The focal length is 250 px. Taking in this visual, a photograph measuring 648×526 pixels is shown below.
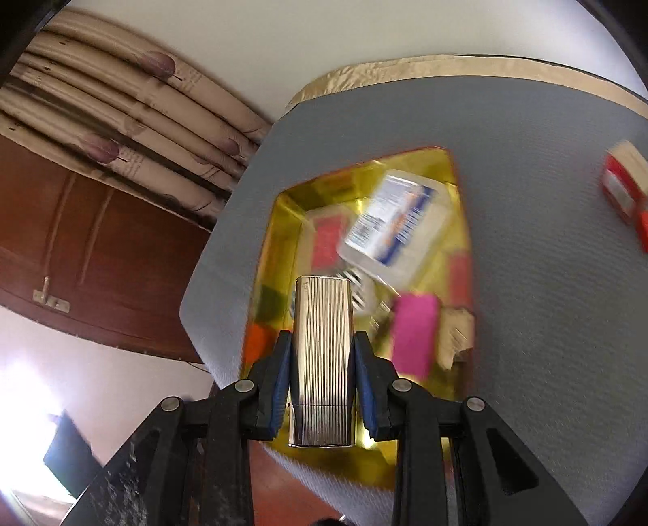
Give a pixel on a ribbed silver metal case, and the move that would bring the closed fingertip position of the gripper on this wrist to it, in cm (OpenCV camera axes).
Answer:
(321, 344), offset (-0.2, -0.7, -2.2)

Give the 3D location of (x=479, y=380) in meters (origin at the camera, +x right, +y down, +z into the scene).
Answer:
(0.113, 0.074, 0.143)

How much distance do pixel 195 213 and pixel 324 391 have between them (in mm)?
746

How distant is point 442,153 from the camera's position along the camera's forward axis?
16.5 centimetres

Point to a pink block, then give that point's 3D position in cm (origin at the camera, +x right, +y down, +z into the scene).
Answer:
(414, 336), at (6.5, 4.1, 16.4)

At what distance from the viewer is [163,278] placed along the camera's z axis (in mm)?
711

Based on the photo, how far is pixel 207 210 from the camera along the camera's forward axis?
69.0cm

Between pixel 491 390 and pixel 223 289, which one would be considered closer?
pixel 491 390

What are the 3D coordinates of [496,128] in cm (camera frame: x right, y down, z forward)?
(18.0, -15.6, 17.6)

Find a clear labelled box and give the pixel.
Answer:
[399,226]

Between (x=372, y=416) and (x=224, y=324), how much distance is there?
31.0 centimetres

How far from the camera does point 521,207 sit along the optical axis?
152mm

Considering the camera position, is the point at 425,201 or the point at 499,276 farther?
the point at 425,201

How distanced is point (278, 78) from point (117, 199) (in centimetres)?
57.9

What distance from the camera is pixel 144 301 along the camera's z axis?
2.211 ft

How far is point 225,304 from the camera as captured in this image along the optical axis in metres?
0.35

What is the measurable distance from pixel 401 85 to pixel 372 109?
2.64 inches

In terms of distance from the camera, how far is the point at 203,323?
37.2 cm

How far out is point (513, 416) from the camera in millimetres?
118

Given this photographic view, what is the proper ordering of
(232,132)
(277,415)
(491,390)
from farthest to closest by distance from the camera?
(232,132)
(491,390)
(277,415)
